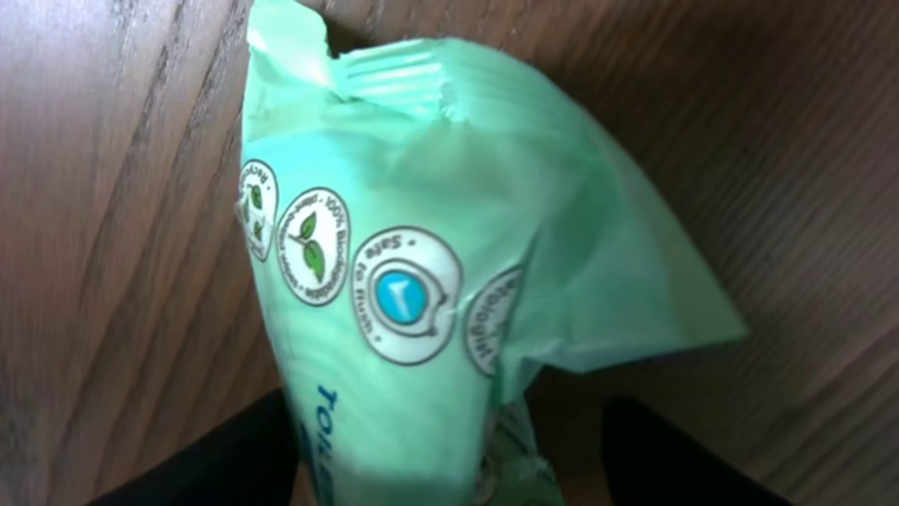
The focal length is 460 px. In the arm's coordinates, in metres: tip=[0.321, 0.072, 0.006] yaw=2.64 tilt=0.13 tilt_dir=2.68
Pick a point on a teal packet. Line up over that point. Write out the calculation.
Teal packet: pixel (472, 253)
Spot straight below the gripper: (438, 354)
Gap right in the picture ≈ -0.002 m
Gap up in the picture ≈ 0.053 m
Picture right, in the arm's axes = (cos(yaw), sin(yaw)) = (cos(2.64), sin(2.64)) = (-0.877, 0.481)
Picture up, in the arm's axes = (-sin(yaw), cos(yaw)) = (-0.481, -0.877)
Move = gap right · picture right + gap up · picture up = -0.002 · (-0.877, 0.481) + 0.053 · (-0.481, -0.877) = (-0.024, -0.047) m
New position = tip + move = (0.321, 0.072) + (-0.024, -0.047) = (0.297, 0.025) m
Length of the move = √((-0.024)² + (-0.047)²) = 0.053 m
Lined up to begin with (within 0.02 m)? 0.053 ≥ 0.02, so no
